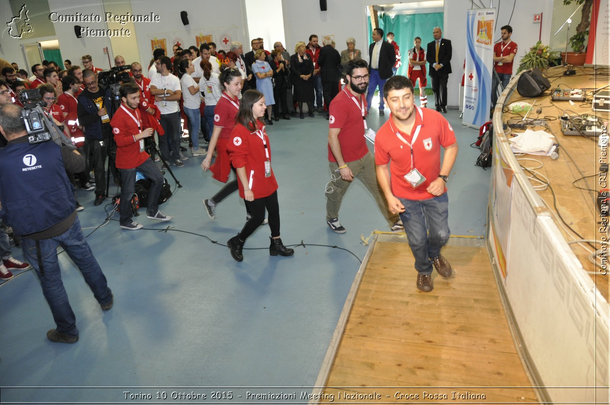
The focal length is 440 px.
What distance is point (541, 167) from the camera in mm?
3252

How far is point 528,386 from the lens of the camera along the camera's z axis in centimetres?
241

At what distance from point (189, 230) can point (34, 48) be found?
15559 millimetres

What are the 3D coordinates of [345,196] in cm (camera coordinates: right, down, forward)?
(52, -8, 566)

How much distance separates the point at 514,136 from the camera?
13.1 ft

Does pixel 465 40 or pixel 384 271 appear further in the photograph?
pixel 465 40

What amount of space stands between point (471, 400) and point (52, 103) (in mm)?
6124

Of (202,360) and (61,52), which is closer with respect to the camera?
(202,360)

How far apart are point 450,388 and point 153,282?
9.12ft

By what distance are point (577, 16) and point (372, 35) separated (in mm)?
4149

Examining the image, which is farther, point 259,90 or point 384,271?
point 259,90

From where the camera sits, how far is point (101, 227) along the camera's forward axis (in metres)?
5.38

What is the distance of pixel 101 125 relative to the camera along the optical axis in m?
6.08

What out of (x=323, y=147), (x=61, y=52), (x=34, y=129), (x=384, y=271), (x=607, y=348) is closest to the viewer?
(x=607, y=348)

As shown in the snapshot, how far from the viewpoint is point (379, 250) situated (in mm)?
4102

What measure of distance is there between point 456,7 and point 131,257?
364 inches

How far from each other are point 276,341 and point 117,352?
1.16 metres

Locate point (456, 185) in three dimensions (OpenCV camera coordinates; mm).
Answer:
(1942, -214, 5602)

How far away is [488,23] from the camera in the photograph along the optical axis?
7.78 m

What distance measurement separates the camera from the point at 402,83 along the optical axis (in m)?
2.83

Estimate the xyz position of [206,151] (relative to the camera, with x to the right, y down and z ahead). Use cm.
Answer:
(-189, -97, 841)

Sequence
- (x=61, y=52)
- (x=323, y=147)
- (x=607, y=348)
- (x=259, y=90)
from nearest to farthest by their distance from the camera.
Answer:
(x=607, y=348) → (x=323, y=147) → (x=259, y=90) → (x=61, y=52)

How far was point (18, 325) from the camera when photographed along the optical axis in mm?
3584
